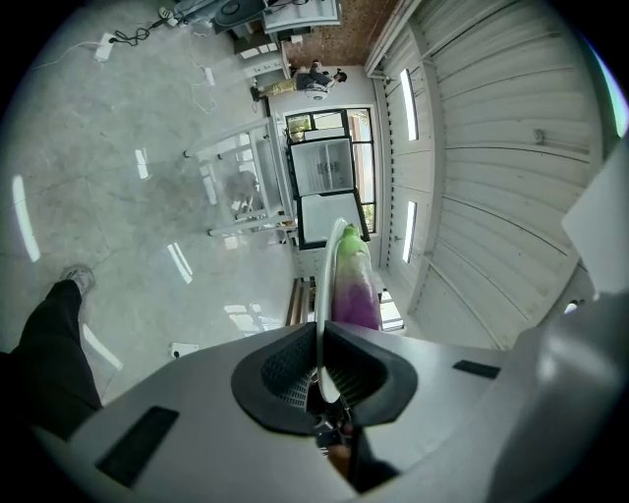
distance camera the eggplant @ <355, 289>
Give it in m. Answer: 0.123
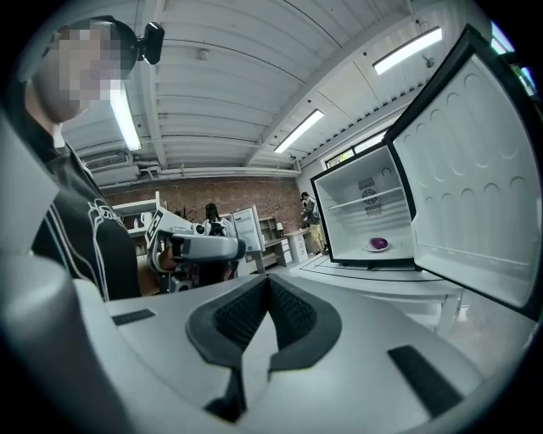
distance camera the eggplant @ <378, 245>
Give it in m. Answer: 0.454
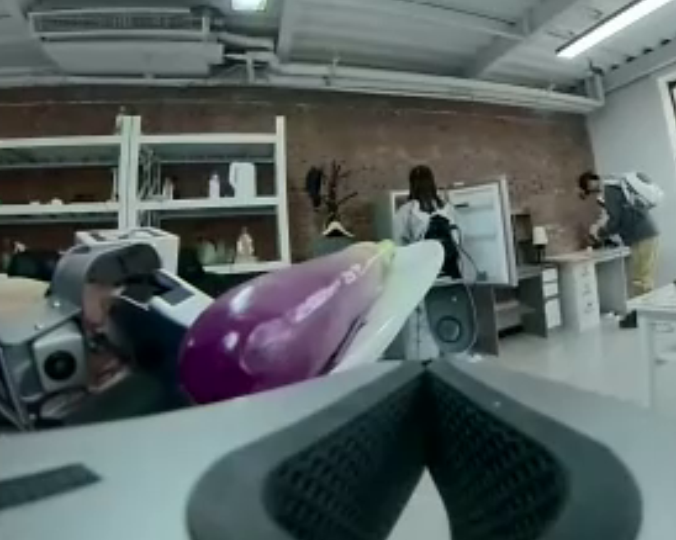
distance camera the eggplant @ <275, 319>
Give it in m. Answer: 0.135
